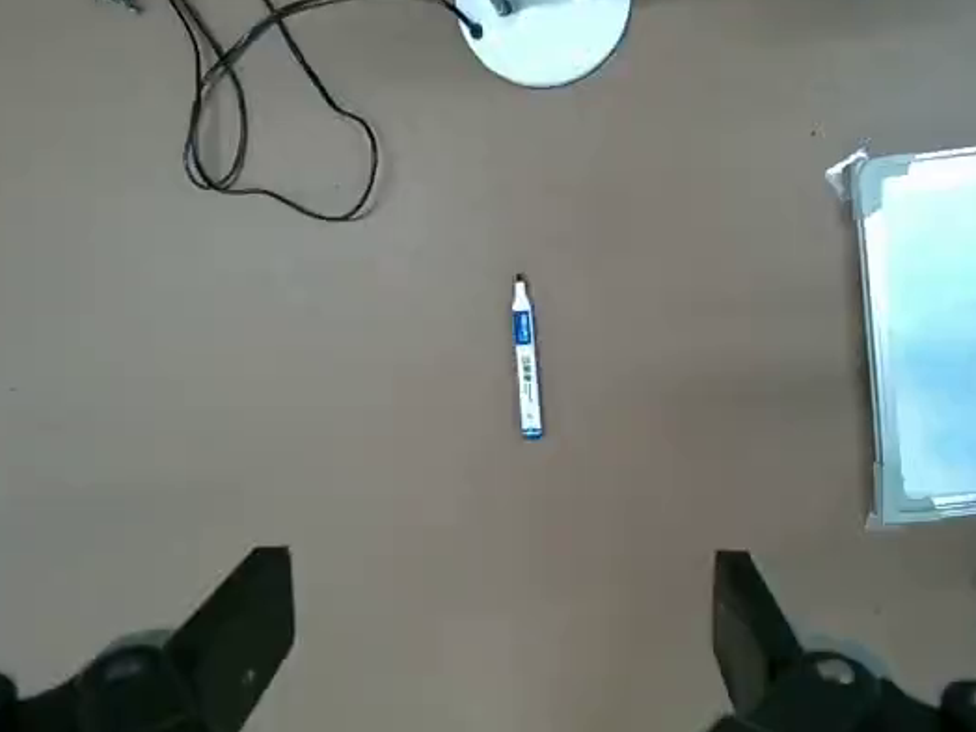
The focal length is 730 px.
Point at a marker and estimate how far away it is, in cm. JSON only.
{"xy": [524, 308], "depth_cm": 59.4}
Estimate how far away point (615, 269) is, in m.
0.594
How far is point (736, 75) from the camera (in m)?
0.575
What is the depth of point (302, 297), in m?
0.612
